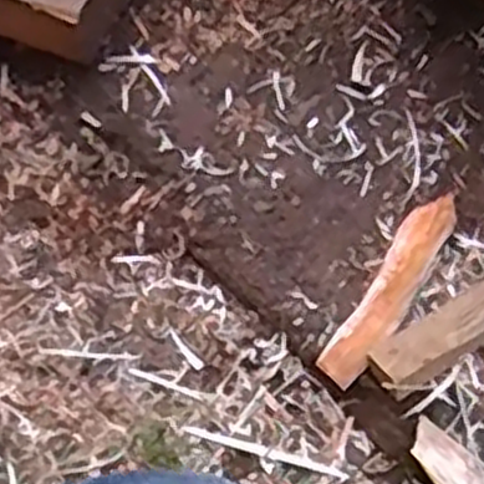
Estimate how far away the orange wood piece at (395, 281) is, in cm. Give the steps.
Endpoints: (451, 194), (333, 384)
Real size ≈ 25.9 cm
Size in the image = sqrt((451 - 333)^2 + (384 - 194)^2) = 224 px
Focal length ≈ 950 px
Distance from the camera = focal length * real size / size in the image = 950 * 25.9 / 224 = 109.8 cm
